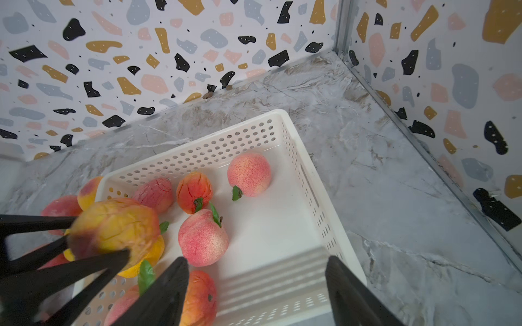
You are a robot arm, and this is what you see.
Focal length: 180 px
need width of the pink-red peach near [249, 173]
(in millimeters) I'd put it at 70 mm.
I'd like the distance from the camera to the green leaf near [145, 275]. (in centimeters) It's roughly 24.9 cm from the lens.
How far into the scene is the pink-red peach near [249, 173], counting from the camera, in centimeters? Approximately 28.3 cm.
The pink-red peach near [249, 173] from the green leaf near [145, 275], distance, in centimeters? Around 19.2 cm.
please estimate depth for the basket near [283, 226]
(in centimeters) I'd estimate 29.4 cm.
